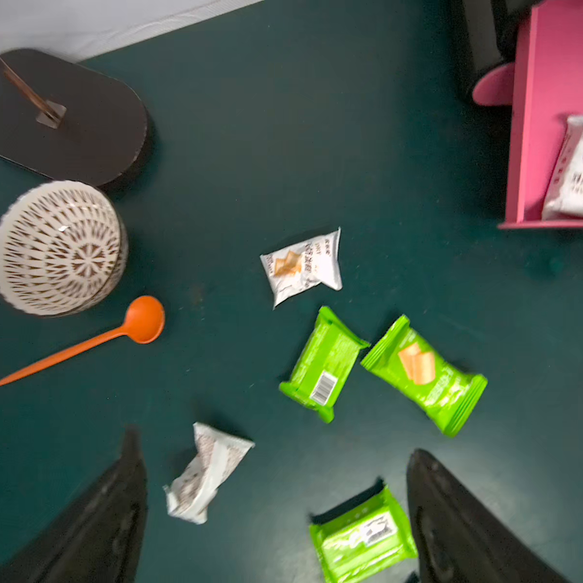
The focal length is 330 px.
Q: Tell me the distance from the viewpoint to the patterned bowl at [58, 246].
A: Approx. 30.2 cm.
Q: I need to know which of the crumpled white packet at [206, 474] and the green packet at [364, 540] is closer to the gripper fingertips.
A: The crumpled white packet.
Q: The orange spoon: still ahead of the fingertips after they advance 8 cm in the direction they face? Return a boolean.
A: True
Q: Figure out the distance from the fingertips to the flat white packet at [303, 265].
A: Approx. 21.4 cm.
Q: Do you need to move left to be aligned with the patterned bowl? Return a boolean.
A: True
Q: Lateral offset direction of the orange spoon relative to the TCP: left or right?
A: Left.
